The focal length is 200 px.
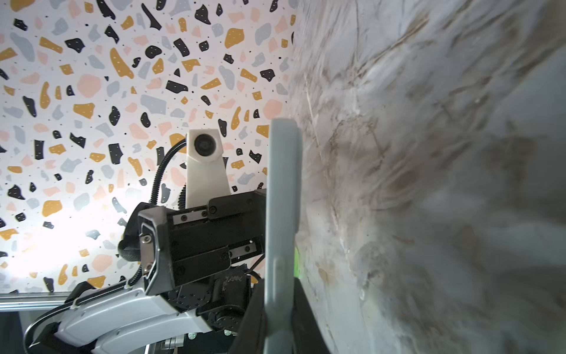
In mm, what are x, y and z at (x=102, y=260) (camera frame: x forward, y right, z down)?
(635, -565, 254)

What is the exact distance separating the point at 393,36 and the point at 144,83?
2.059 ft

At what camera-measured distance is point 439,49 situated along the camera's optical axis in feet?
0.380

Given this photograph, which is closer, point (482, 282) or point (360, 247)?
point (482, 282)

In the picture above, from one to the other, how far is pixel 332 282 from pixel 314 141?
18.3 centimetres

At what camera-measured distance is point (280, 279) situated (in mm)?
71

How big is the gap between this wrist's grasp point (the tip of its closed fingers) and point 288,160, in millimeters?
62

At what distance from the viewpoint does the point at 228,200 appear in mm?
194

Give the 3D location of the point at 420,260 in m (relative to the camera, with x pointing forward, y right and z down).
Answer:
(0.117, 0.084, 0.047)

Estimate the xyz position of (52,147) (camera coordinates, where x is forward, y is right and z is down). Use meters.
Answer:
(0.558, -0.636, -0.073)

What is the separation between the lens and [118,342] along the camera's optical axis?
0.312m

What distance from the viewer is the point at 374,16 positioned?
0.181m

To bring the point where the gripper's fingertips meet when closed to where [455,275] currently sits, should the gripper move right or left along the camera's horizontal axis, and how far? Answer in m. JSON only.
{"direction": "right", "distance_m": 0.086}

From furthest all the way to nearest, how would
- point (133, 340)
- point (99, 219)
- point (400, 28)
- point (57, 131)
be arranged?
point (99, 219), point (57, 131), point (133, 340), point (400, 28)

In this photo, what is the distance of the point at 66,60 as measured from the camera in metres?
0.517

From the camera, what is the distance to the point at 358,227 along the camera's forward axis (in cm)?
18.1

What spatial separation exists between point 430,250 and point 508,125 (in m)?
0.066

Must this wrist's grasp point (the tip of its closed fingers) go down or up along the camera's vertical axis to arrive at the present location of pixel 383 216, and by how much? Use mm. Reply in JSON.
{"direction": "up", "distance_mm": 22}

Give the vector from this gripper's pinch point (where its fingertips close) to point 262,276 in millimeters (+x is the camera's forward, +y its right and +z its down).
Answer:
(496, -49, 230)

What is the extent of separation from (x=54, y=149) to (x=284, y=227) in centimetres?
80.8

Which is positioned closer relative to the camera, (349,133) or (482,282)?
(482,282)

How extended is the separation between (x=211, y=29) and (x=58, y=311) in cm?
62.4

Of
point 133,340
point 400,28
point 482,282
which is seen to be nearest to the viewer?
point 482,282

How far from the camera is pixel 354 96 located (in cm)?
20.3

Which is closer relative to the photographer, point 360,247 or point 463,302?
point 463,302

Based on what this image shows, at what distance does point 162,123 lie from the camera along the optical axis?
22.91 inches

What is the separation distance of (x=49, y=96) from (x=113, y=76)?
0.557 ft
